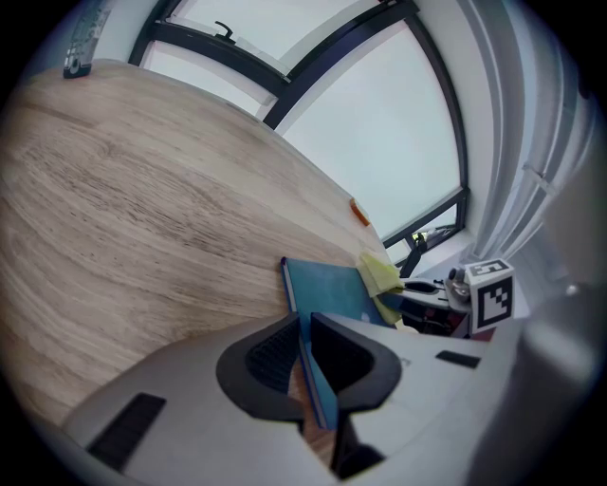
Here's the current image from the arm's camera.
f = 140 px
the notebook at (327,289) depth from viewpoint - 14.6 cm
estimated depth of the cloth at (381,278) - 18.6 cm
proximity winner the surface at (210,264) vs the surface at (395,220) - The surface at (210,264)
